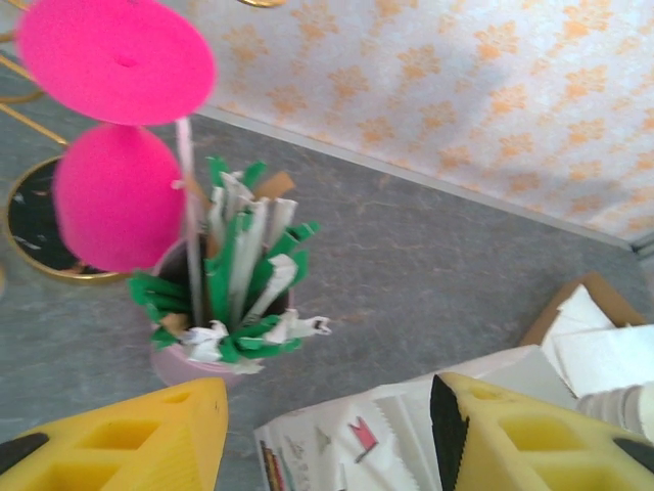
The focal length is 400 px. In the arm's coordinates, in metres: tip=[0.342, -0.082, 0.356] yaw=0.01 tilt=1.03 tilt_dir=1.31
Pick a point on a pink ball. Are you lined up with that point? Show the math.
Pink ball: pixel (119, 207)
Going straight down, the gripper lands at: (182, 453)
Error right in the image: about -0.075 m
Error up in the image: about 0.119 m
Image right, in the arm's axes = (cos(yaw), sin(yaw)) = (cos(0.01), sin(0.01)) = (1.000, 0.010)
Image up, in the arm's axes = (-sin(yaw), cos(yaw)) = (-0.010, 1.000)
Move = error right * image right + error up * image up = -0.075 * (1.000, 0.010) + 0.119 * (-0.010, 1.000) = (-0.076, 0.118) m
Target = tip + move = (0.342, -0.082) + (-0.076, 0.118) = (0.266, 0.036) m
Length of the move = sqrt((-0.076)^2 + 0.118^2) = 0.140 m
Lined up (within 0.02 m)? 0.140 >= 0.02, so no
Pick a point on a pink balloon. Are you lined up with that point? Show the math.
Pink balloon: pixel (126, 61)
Going straight down, the gripper lands at: (182, 453)
Error right in the image: about -0.075 m
Error up in the image: about 0.137 m
Image right, in the arm's axes = (cos(yaw), sin(yaw)) = (cos(0.01), sin(0.01)) = (1.000, 0.010)
Image up, in the arm's axes = (-sin(yaw), cos(yaw)) = (-0.010, 1.000)
Move = error right * image right + error up * image up = -0.075 * (1.000, 0.010) + 0.137 * (-0.010, 1.000) = (-0.076, 0.136) m
Target = tip + move = (0.342, -0.082) + (-0.076, 0.136) = (0.266, 0.054) m
Length of the move = sqrt((-0.076)^2 + 0.136^2) = 0.156 m
Lined up (within 0.02 m)? 0.156 >= 0.02, so no
